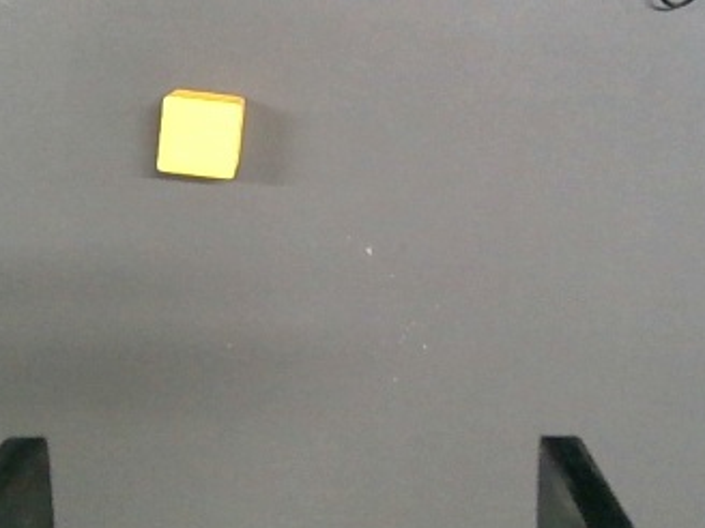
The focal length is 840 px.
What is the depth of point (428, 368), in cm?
63.5
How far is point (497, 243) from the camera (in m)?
0.62
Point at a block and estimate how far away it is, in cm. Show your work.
Position in the image: (200, 121)
Edge pixels: (195, 177), (205, 94)
Size in pixels = √((205 - 195)² + (177 - 94)²) = 84 px
Physical size ≈ 5.5 cm
Distance = focal length · physical size / size in pixels = 840 · 5.5 / 84 = 55.0 cm
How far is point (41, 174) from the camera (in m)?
0.59
